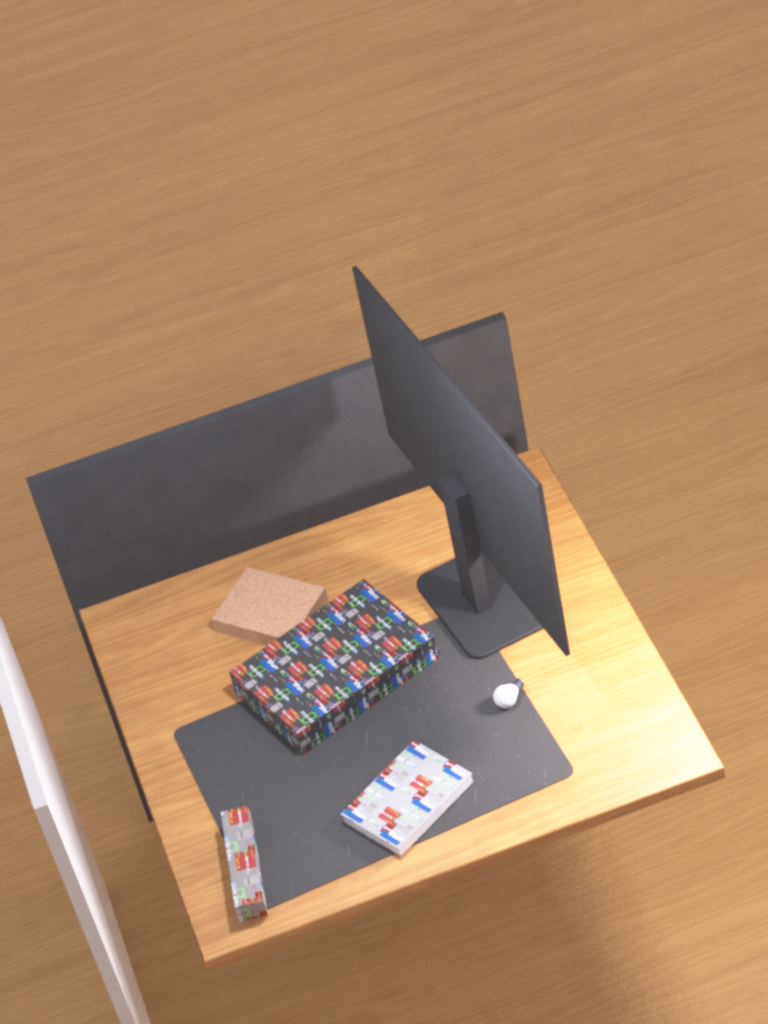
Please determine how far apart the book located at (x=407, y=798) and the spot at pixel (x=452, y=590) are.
approximately 0.44 m

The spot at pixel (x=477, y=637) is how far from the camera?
approximately 4.34 m

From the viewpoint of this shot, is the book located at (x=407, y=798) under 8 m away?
yes

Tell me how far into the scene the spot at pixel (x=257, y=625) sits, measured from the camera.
approximately 4.41 m

